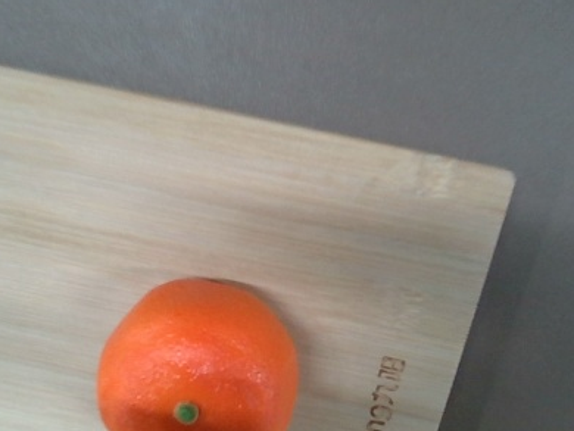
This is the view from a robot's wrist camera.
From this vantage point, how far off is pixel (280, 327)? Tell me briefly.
About 21.8 cm from the camera.
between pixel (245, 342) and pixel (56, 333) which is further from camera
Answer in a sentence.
Pixel (56, 333) is the more distant one.
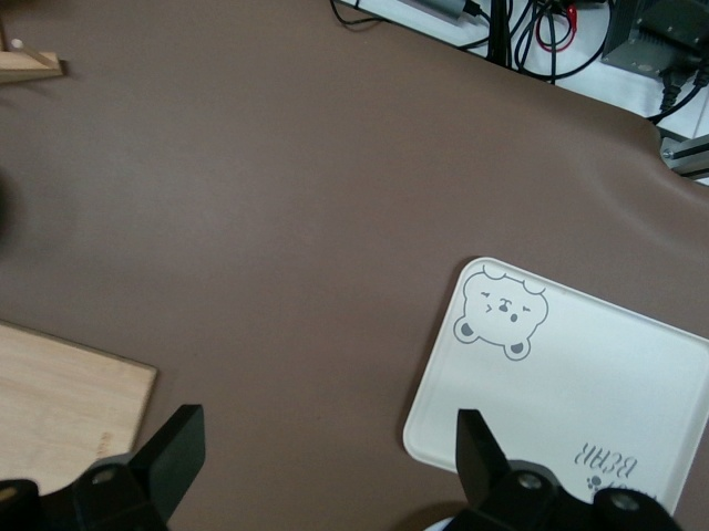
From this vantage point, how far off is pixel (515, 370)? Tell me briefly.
About 54.0 cm from the camera.
